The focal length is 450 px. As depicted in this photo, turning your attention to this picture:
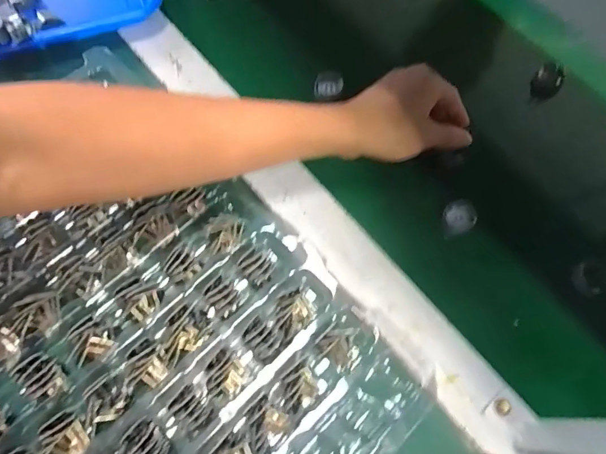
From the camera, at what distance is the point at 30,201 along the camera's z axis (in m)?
0.274

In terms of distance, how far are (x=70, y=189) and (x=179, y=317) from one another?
11.6cm

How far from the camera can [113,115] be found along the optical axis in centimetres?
28.0

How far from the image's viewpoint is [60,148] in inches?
10.45

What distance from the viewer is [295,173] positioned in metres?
0.400

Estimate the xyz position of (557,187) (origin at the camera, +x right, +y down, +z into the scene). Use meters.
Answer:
(0.490, -0.076, 0.858)

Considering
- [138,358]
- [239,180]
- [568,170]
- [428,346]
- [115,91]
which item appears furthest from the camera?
[568,170]

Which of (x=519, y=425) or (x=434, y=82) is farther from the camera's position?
(x=434, y=82)

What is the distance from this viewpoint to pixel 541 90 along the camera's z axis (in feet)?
1.578

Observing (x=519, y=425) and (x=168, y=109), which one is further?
(x=519, y=425)

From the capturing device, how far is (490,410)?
0.333m

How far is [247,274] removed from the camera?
340 millimetres

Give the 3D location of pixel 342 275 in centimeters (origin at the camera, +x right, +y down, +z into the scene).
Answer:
(3.3, 4.0, 37.0)

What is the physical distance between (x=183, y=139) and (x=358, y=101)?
14.8 cm

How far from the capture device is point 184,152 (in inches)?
12.06

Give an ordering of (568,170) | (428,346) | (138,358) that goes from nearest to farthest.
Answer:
1. (138,358)
2. (428,346)
3. (568,170)

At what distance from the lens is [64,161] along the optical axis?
268 mm

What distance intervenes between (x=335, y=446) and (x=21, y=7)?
0.494m

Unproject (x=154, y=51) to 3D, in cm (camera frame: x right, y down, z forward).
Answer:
(-14.8, -17.5, 44.5)

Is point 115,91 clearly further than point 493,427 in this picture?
No

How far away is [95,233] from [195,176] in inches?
3.73

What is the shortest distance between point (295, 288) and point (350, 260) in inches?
2.43

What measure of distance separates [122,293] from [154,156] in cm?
10.7
